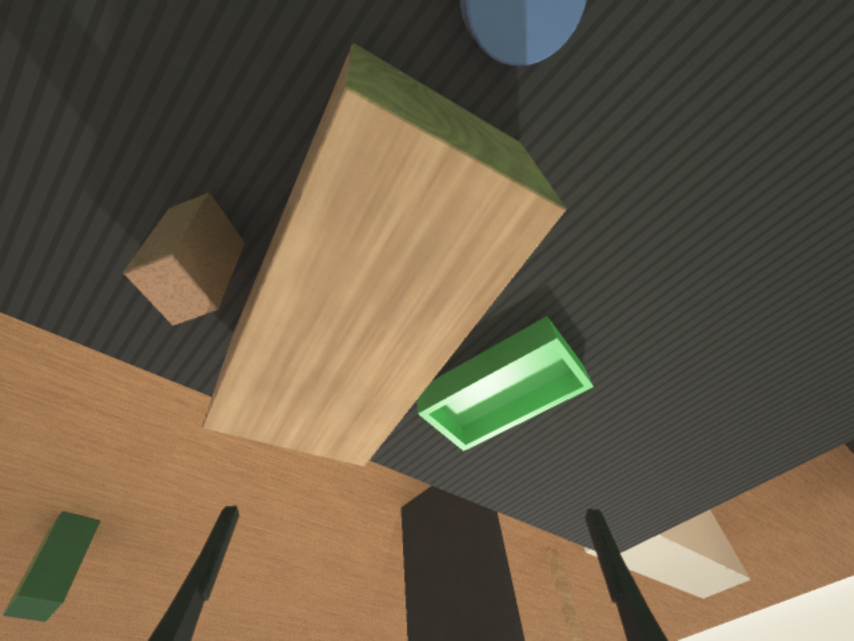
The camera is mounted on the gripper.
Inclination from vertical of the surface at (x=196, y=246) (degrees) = 0
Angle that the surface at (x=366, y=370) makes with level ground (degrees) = 0
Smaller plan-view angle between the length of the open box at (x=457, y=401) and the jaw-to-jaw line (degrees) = 37
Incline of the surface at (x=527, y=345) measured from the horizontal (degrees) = 89
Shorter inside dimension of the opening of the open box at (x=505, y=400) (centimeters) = 5.4
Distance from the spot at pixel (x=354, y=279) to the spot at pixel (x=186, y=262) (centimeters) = 8.1
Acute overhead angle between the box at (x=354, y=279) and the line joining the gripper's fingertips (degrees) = 62
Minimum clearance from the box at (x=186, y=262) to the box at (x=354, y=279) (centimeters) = 1.3
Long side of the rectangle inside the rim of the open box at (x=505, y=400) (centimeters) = 10.8
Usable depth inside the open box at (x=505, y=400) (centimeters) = 1.9
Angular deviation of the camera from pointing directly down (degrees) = 40
